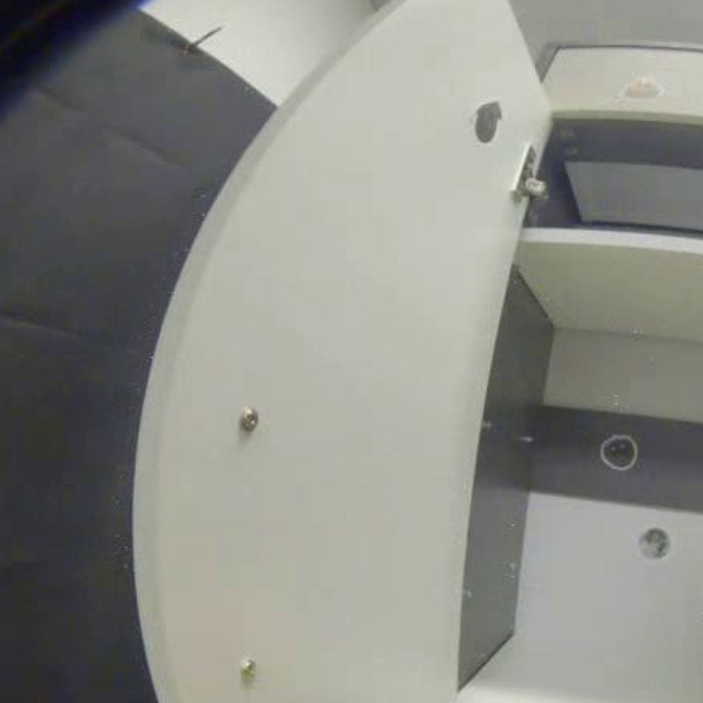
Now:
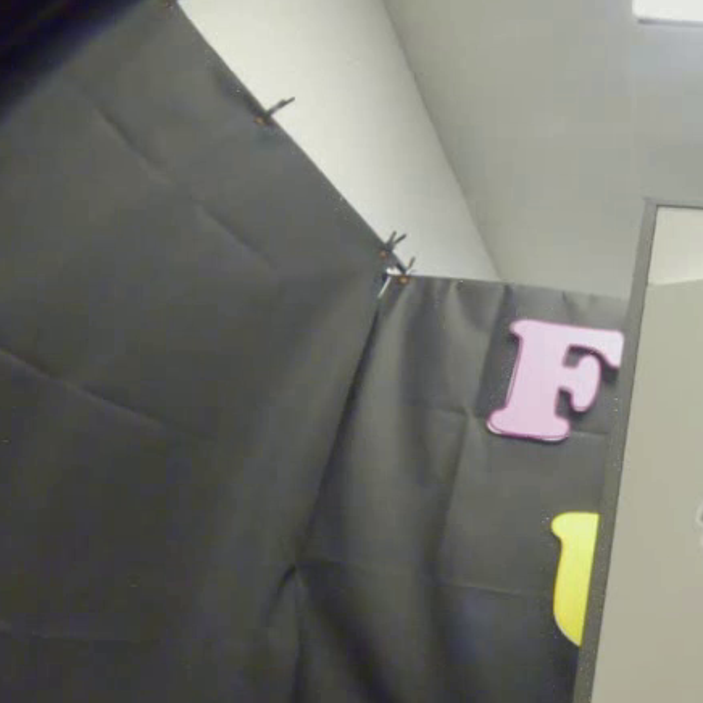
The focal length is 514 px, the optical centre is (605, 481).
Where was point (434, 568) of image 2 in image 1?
hidden
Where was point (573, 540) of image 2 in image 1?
hidden
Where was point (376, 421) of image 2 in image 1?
hidden
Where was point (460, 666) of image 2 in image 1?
hidden
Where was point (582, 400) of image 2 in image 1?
hidden
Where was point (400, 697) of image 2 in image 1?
hidden
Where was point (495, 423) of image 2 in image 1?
hidden
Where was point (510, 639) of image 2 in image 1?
hidden
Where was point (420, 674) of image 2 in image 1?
hidden
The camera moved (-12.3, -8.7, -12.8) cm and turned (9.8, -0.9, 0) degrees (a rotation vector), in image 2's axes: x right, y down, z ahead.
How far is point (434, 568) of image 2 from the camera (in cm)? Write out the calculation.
Same point in image 1: hidden, so can't triangulate
Depth by eye: about 106.9 cm
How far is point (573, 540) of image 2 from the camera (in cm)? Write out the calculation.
Same point in image 1: hidden, so can't triangulate
Depth by eye: about 110.3 cm
